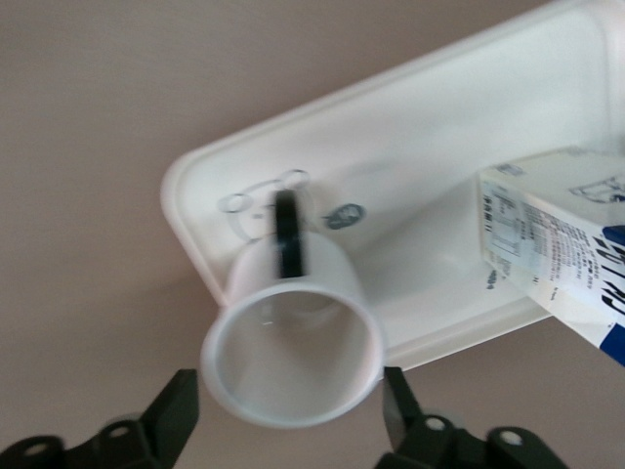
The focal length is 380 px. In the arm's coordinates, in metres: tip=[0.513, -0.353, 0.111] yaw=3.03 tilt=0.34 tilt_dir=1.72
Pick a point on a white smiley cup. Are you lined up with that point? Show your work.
White smiley cup: pixel (294, 351)
Where the gripper would land: (285, 257)
Error right in the picture ≈ 0.002 m
Error up in the picture ≈ -0.057 m
Picture right, in the arm's axes = (cos(yaw), sin(yaw)) = (cos(3.03), sin(3.03)) = (-0.994, 0.111)
Picture up, in the arm's axes = (-sin(yaw), cos(yaw)) = (-0.111, -0.994)
Move = error right * picture right + error up * picture up = 0.002 * (-0.994, 0.111) + (-0.057) * (-0.111, -0.994) = (0.004, 0.057) m
Target = tip + move = (0.513, -0.353) + (0.004, 0.057) = (0.517, -0.296) m
Distance to move = sqrt(0.004^2 + 0.057^2) = 0.057 m
Lined up (within 0.02 m)? 0.057 >= 0.02, so no
